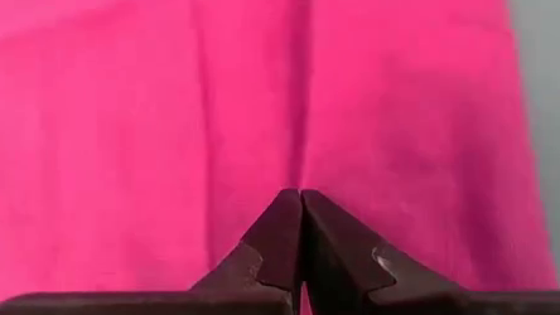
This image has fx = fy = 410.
Q: Give the depth of the point at [498, 112] relative to the camera. Answer in cm. Answer in JSON.
A: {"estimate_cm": 10.9}
Q: For this image, is the point at [215, 33] less than 6 centimeters away from the camera? Answer in JSON.
A: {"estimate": false}
Q: Tell me how far into the scene the point at [544, 144] sits, measured from the camera. Answer in cm. Answer in JSON.
A: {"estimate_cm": 10.8}
Q: How far is it from the point at [546, 253] over to the point at [215, 33]? Answer in cm. Answer in JSON.
A: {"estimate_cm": 11.0}
Q: I'd like the distance from the camera to the point at [413, 10]. Answer in cm. Answer in JSON.
A: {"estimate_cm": 11.5}
